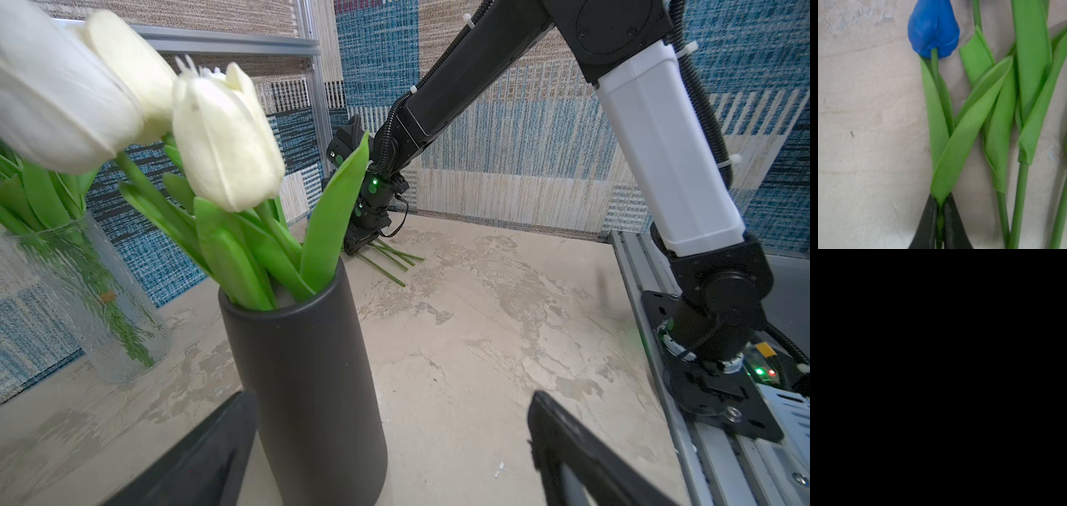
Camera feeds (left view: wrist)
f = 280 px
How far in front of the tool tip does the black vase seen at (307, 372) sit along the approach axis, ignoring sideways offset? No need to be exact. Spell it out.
Fifty millimetres.
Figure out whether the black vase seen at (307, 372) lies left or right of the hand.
Left.
